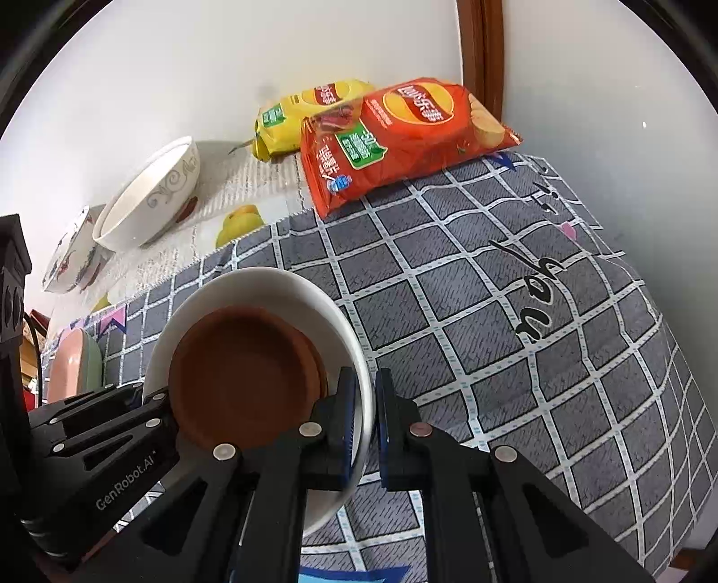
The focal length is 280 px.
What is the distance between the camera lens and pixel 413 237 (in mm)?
196

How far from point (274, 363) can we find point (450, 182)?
8.25 inches

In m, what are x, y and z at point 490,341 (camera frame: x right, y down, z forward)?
(0.069, 0.020, 0.141)

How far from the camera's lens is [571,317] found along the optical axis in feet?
0.440

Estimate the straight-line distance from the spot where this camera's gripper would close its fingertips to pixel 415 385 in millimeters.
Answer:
31

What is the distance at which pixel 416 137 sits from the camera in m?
0.191

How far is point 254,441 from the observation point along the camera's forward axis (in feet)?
0.355

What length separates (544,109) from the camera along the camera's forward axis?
25.8cm

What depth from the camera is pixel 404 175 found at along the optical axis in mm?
205

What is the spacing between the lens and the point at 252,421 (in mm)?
113

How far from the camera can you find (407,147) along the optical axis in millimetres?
192

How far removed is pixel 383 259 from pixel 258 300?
93 mm

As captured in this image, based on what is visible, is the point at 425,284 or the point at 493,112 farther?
the point at 493,112

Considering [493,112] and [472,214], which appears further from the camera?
[493,112]

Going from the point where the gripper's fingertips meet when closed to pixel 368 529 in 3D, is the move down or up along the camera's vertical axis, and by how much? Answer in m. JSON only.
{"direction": "down", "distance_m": 0.086}

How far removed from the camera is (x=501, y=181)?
0.215m

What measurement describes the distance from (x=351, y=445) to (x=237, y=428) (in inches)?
2.58

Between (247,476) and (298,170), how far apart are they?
0.295 metres

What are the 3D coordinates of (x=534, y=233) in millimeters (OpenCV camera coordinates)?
(126, -53, 173)

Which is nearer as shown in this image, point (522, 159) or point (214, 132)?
point (522, 159)

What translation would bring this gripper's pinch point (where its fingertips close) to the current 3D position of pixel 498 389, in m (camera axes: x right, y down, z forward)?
(0.071, 0.009, 0.003)

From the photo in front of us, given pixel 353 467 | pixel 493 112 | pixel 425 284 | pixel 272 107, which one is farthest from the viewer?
pixel 493 112

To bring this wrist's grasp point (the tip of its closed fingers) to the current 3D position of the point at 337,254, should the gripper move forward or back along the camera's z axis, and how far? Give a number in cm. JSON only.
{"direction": "forward", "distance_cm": 7.3}

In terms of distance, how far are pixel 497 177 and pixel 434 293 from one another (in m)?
0.147

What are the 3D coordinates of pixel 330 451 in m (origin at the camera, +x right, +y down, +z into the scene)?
(-0.010, 0.042, 0.072)

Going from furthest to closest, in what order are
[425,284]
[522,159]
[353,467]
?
[522,159], [425,284], [353,467]
